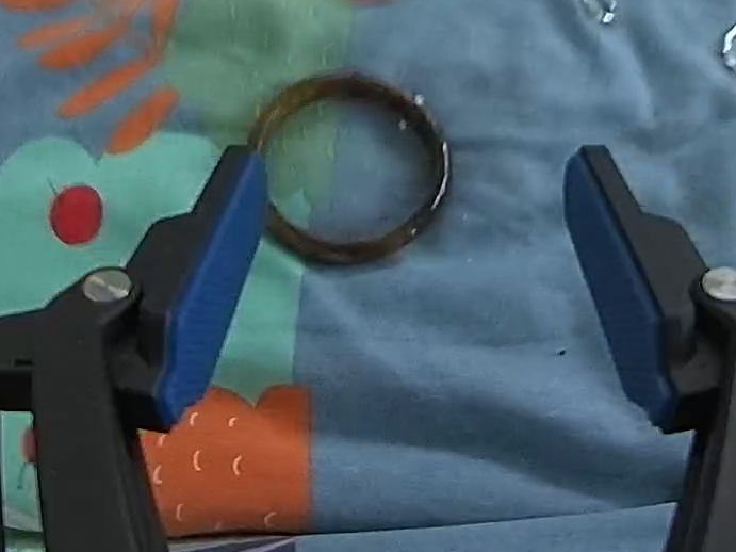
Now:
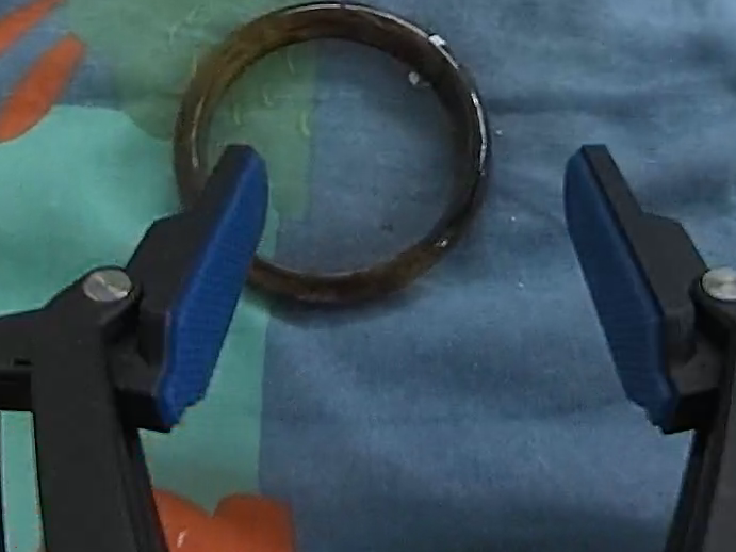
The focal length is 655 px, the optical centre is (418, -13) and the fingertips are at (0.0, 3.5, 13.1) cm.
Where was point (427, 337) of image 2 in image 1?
[405, 287]
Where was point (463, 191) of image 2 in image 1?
[432, 197]
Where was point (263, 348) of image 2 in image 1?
[299, 287]
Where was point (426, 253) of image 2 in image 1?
[404, 234]
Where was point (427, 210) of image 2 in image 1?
[408, 207]
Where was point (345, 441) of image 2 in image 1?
[350, 348]
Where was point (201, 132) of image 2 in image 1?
[261, 154]
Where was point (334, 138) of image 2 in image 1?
[349, 159]
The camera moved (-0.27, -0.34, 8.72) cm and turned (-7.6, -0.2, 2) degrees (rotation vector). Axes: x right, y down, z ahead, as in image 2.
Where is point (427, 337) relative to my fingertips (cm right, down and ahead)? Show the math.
Match in image 1: (405, 287)
Lens distortion: large, but it mostly cancels out here
Without the rotation = (405, 287) rotated by (7.6, 0.2, -2) degrees = (416, 188)
Parallax in y = 188 - 337 = -149 px
Pixels from centre = 188 - (-13) = 201 px
Depth = (focal length * move down - pixels from centre * move ahead) / parallax = (655 * (-0.34) - 201 * 8.72) / (-149) = (-222.7 - 1752.72) / (-149) = -1975.42 / (-149) = 13.3 cm
Right of the camera: about 0.2 cm
Down from the camera: about 7.9 cm
From the fingertips = (right, down, depth) - fingertips = (0.2, 7.9, 13.3) - (0.0, 3.5, 13.1) = (0.2, 4.4, 0.2) cm
Is that point where the fingertips would close? no
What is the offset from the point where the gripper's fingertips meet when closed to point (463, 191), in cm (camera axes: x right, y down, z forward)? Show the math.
Match in image 1: (432, 197)
Lens distortion: small
Without the rotation = (432, 197) rotated by (7.6, 0.2, -2) degrees = (439, 104)
Parallax in y = 104 - 191 = -87 px
Pixels from centre = 104 - (-13) = 117 px
Depth = (focal length * move down - pixels from centre * move ahead) / parallax = (655 * (-0.34) - 117 * 8.72) / (-87) = (-222.7 - 1020.24) / (-87) = -1242.94 / (-87) = 14.3 cm
Right of the camera = (x - centre x) * depth / focal length = (463 - 418) * 14.3 / 655 = 1.0 cm
Down from the camera = (y - centre y) * depth / focal length = (191 - (-13)) * 14.3 / 655 = 4.5 cm
From the fingertips = (right, down, depth) - fingertips = (1.0, 4.5, 14.3) - (0.0, 3.5, 13.1) = (1.0, 1.0, 1.2) cm
Is that point where the fingertips would close? maybe
